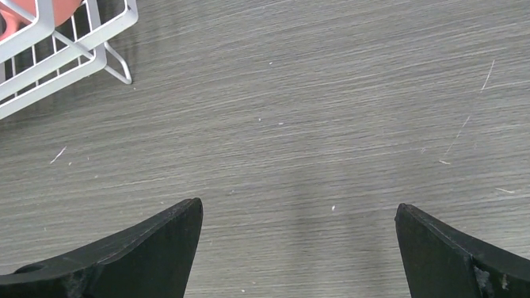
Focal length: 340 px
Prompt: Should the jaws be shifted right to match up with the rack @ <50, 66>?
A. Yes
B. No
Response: B.

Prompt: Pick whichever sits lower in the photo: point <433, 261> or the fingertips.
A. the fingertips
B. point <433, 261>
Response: B.

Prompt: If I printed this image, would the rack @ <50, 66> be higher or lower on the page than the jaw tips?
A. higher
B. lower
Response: A.

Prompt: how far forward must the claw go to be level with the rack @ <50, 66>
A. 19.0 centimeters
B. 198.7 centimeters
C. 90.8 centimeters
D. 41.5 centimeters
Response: A.

